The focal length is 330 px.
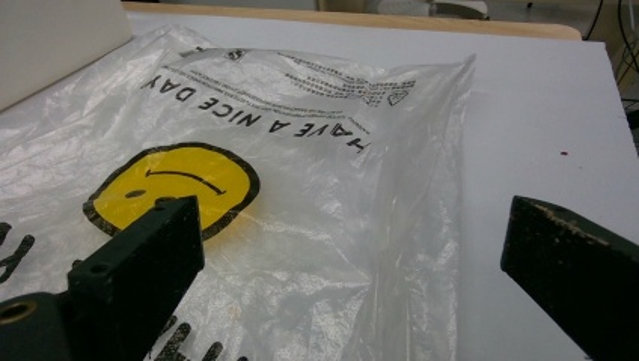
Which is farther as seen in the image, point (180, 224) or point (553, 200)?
point (553, 200)

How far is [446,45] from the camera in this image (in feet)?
1.07

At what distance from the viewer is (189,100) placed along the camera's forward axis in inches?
10.65

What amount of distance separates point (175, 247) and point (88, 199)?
7.12 inches

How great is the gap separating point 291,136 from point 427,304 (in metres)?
0.14

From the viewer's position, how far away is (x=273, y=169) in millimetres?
214

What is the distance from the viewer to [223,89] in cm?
27.1

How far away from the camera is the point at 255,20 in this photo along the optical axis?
430mm

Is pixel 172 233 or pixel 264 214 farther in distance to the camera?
pixel 264 214

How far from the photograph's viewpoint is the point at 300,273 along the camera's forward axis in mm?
163

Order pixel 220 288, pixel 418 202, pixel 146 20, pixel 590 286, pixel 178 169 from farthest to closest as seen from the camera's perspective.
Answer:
pixel 146 20, pixel 178 169, pixel 418 202, pixel 220 288, pixel 590 286

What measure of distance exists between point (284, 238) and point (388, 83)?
157 millimetres

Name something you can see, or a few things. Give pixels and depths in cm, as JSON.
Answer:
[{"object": "bag", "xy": [302, 187], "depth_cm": 20.1}]

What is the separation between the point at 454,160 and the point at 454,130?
30 millimetres

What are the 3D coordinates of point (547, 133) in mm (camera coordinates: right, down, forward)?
(158, -33, 225)

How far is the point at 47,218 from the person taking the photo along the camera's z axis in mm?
208

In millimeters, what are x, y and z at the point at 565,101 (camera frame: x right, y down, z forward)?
(188, -60, 248)

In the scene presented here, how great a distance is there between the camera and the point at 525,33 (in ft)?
1.21
